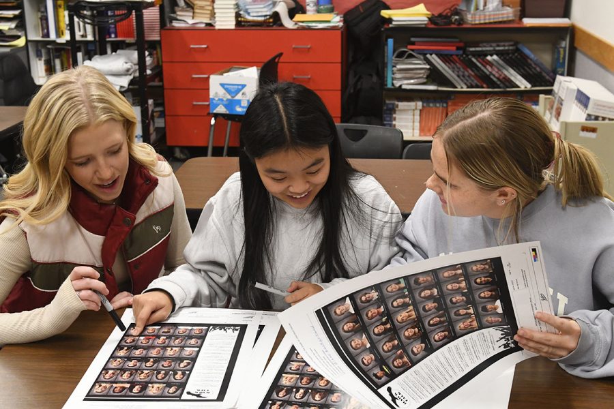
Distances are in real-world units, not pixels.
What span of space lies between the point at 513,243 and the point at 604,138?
1557 millimetres

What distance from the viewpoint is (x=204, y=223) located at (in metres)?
1.47

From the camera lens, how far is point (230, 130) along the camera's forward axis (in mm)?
4699

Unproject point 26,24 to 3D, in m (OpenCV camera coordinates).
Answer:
(-2.02, -1.30, 4.68)

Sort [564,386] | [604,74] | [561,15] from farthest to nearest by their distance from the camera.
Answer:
1. [561,15]
2. [604,74]
3. [564,386]

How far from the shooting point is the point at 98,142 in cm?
141

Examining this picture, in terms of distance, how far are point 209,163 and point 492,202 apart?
1.55 metres

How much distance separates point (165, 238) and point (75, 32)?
348 cm

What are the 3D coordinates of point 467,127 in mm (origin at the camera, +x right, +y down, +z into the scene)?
(302, -144, 1220)

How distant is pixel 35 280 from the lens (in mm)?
1475

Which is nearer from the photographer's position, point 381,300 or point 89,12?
point 381,300

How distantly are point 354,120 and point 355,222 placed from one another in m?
3.28

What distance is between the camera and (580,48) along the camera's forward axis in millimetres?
4020

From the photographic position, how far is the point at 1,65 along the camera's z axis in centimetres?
389

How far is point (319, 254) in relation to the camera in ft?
4.78

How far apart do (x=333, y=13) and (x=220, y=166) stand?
7.76 ft

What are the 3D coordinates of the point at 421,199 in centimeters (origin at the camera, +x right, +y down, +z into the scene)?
(26, -1, 146)

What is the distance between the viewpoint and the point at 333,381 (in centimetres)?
99

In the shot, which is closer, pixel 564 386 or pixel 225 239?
pixel 564 386

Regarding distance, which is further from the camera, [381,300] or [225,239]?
[225,239]

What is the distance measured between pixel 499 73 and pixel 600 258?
11.1 ft

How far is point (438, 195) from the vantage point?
131cm

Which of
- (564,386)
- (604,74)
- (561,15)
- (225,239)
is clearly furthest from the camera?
(561,15)
